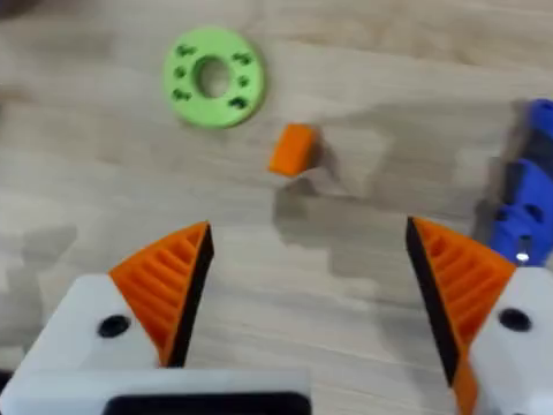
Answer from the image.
Give me the direct distance from pixel 327,375 to pixel 388,390. Measure in m. Just the number.
Answer: 0.061
Please report the distance between the lens and pixel 425,360. Measure in m. Just the number.
Answer: 0.399
please estimate depth for pixel 295,194
Measure in m. Just the number.
Answer: 0.395
What is the depth value of pixel 388,390? Measure in m. Just the number.
Answer: 0.409
Is pixel 527,193 or is pixel 175,91 the farther one from the camera?
Answer: pixel 175,91
